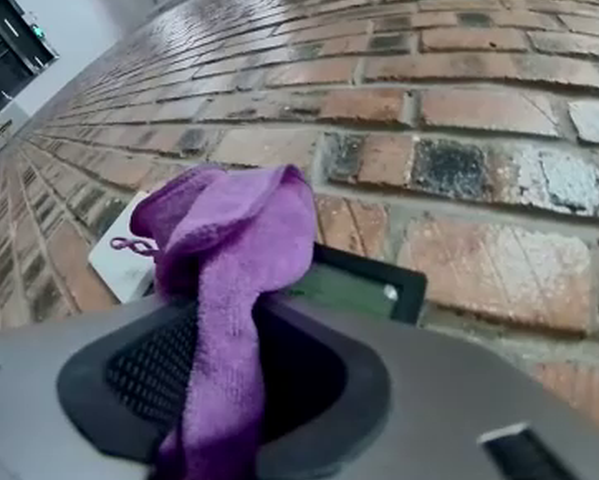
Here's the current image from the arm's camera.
Along the camera's depth axis, how much farther is the cloth near (234, 229) than point (149, 320)? Give it in centimetres. Answer in JSON.

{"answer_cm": 2.2}

Estimate the depth separation of the panel near (366, 285) relative to point (217, 363). Give it in centimetres. Answer in JSON.

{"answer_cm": 3.3}

What's the camera's distance to point (169, 45)? Give it in centimetres. Answer in JSON.

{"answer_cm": 61.4}

